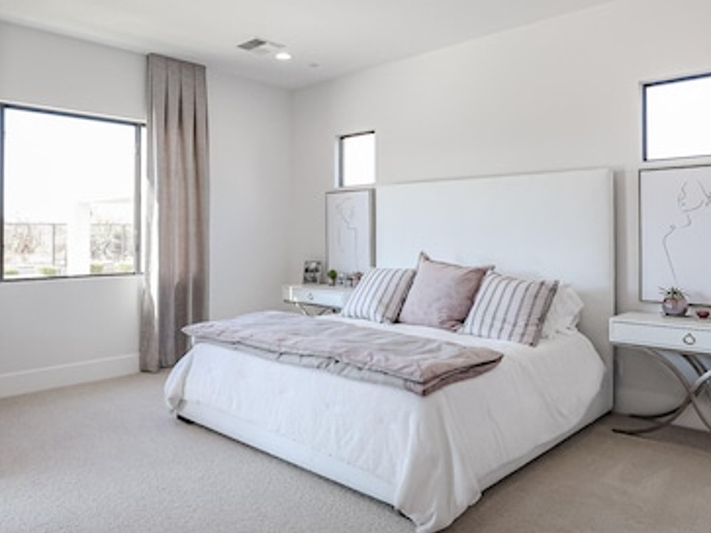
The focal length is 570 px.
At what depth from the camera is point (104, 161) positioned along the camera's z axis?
4824 mm

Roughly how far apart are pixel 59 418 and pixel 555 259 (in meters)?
3.57

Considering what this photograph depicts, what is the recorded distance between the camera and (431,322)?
391 cm

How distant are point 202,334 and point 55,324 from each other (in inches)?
67.1

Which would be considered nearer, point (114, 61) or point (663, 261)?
point (663, 261)

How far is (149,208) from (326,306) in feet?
5.94

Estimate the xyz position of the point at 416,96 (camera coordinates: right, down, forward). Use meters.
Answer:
(0.52, -1.49, 5.01)

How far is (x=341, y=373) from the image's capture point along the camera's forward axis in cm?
285

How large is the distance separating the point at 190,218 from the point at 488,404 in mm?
3397

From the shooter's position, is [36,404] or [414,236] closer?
[36,404]

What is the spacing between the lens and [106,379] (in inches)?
187

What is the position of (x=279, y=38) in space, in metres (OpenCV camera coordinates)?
(-0.62, -1.83, 4.46)

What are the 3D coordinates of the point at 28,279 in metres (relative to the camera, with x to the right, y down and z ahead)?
(-2.59, 0.10, 4.32)

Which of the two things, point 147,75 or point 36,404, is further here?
point 147,75

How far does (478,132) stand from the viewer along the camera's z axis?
182 inches

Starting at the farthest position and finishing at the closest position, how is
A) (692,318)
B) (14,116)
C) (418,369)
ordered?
(14,116), (692,318), (418,369)

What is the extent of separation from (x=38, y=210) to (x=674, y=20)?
477 centimetres

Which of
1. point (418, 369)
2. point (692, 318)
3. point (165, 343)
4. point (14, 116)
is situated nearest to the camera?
point (418, 369)

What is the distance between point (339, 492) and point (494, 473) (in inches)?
29.4

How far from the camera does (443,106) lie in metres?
4.83

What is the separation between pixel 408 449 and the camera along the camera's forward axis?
2.48 m

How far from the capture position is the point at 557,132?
13.8ft

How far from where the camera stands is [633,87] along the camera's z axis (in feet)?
12.8
